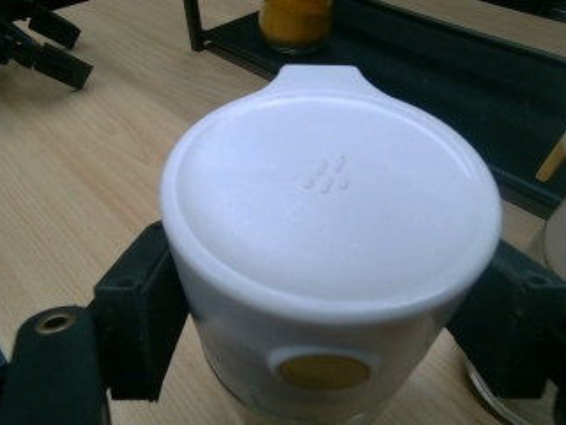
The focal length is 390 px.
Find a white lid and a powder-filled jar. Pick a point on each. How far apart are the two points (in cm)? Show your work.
White lid: at (331, 206), depth: about 6.8 cm
Powder-filled jar: at (294, 20), depth: about 32.2 cm
Gap in the image plane: about 16.0 cm
Depth gap = 32.2 - 6.8 = 25.4 cm
Straight-line distance = sqrt(gap in the image plane^2 + depth gap^2) = sqrt(16.0^2 + 25.4^2) = 30.0 cm
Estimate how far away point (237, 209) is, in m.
0.07
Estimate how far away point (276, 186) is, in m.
0.07
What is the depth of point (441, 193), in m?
0.07
